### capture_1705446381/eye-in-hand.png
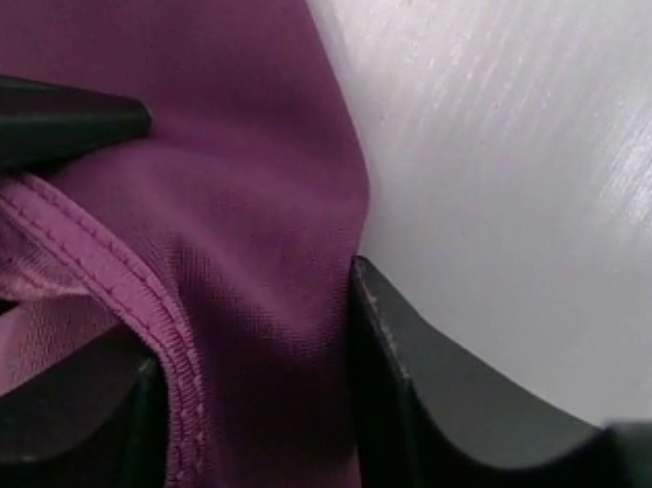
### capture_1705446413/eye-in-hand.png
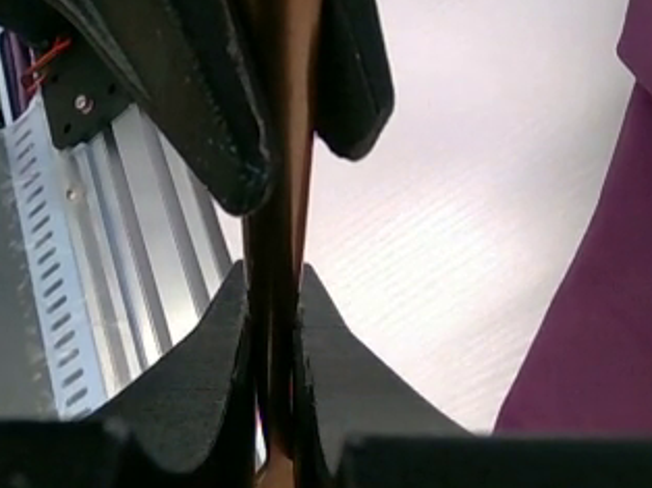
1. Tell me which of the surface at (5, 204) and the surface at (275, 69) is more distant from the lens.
In this photo, of the surface at (5, 204) and the surface at (275, 69), the more distant one is the surface at (5, 204).
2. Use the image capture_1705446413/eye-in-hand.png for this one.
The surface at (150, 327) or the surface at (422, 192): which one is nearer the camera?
Of the surface at (150, 327) and the surface at (422, 192), the camera is closer to the surface at (422, 192).
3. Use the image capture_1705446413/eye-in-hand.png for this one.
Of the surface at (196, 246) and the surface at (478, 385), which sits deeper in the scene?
Depth comparison of the surface at (196, 246) and the surface at (478, 385): the farther is the surface at (196, 246).
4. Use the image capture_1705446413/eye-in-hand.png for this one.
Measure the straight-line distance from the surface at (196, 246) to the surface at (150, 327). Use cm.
The surface at (196, 246) and the surface at (150, 327) sit about 4.7 cm from each other.
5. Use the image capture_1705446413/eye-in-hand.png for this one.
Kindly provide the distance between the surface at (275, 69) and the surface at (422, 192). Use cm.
The segment joining the surface at (275, 69) and the surface at (422, 192) has a length of 27.3 cm.
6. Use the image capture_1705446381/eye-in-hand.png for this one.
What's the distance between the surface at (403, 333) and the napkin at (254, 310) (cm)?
The actual distance between the surface at (403, 333) and the napkin at (254, 310) is close to 2.3 cm.
